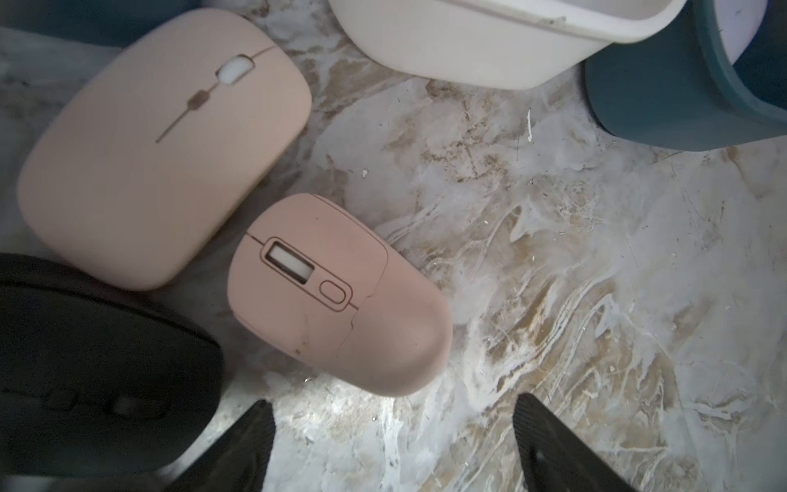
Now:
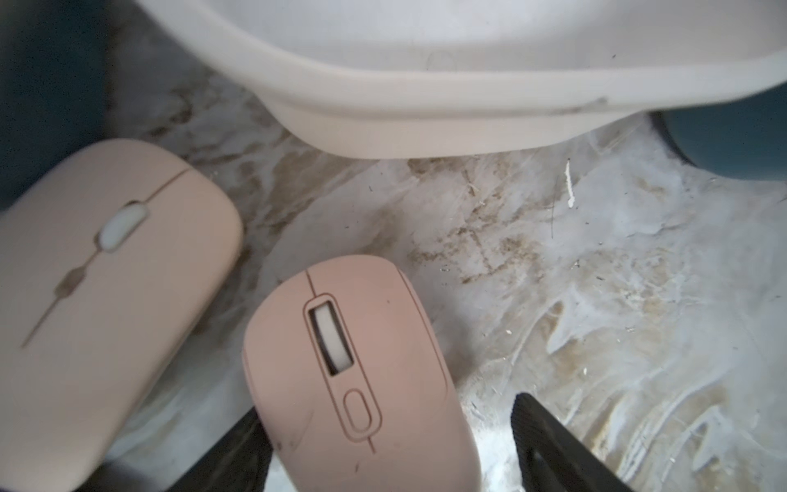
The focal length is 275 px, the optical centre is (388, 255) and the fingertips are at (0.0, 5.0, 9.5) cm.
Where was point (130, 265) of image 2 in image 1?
[240, 100]
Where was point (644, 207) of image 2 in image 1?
[574, 151]
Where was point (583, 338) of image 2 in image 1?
[533, 234]
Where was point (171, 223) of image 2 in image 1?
[267, 80]
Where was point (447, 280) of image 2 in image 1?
[447, 177]
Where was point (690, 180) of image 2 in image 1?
[601, 139]
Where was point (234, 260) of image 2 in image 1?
[300, 130]
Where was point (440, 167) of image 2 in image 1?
[447, 95]
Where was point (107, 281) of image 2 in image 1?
[222, 109]
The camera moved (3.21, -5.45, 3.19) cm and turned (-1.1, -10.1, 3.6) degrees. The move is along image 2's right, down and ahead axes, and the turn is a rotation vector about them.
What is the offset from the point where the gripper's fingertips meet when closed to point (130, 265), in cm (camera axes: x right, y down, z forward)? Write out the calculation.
Match in image 1: (240, 100)
Lens distortion: small
Without the rotation = (240, 100) rotated by (1.1, 10.1, -3.6) degrees = (288, 113)
Shift in x = 288 - 130 = 158 px
Pixels from centre = 288 - 388 = -100 px
Depth = (focal length * move right - pixels from centre * move ahead) / shift = (275 * 3.21 - (-100) * 3.19) / 158 = (882.75 - (-319)) / 158 = 1201.75 / 158 = 7.6 cm
Right of the camera = (x - centre x) * depth / focal length = (130 - 388) * 7.6 / 275 = -7.1 cm
Down from the camera = (y - centre y) * depth / focal length = (265 - 255) * 7.6 / 275 = 0.3 cm
From the fingertips = (right, down, depth) - fingertips = (-7.1, 0.3, 7.6) - (0.0, 5.0, 9.5) = (-7.1, -4.7, -1.9) cm
Is that point where the fingertips would close? no
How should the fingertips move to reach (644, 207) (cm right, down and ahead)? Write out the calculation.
Match in image 1: (574, 151)
Lens distortion: small
Without the rotation = (574, 151) rotated by (1.1, 10.1, -3.6) degrees = (649, 113)
Shift in y = 113 - 207 = -94 px
Pixels from centre = 113 - 255 = -142 px
Depth = (focal length * move down - pixels from centre * move ahead) / shift = (275 * (-5.45) - (-142) * 3.19) / (-94) = (-1498.75 - (-452.98)) / (-94) = -1045.77 / (-94) = 11.1 cm
Right of the camera = (x - centre x) * depth / focal length = (644 - 388) * 11.1 / 275 = 10.3 cm
Down from the camera = (y - centre y) * depth / focal length = (207 - 255) * 11.1 / 275 = -1.9 cm
From the fingertips = (right, down, depth) - fingertips = (10.3, -1.9, 11.1) - (0.0, 5.0, 9.5) = (10.3, -6.9, 1.6) cm
Is that point where the fingertips would close? no
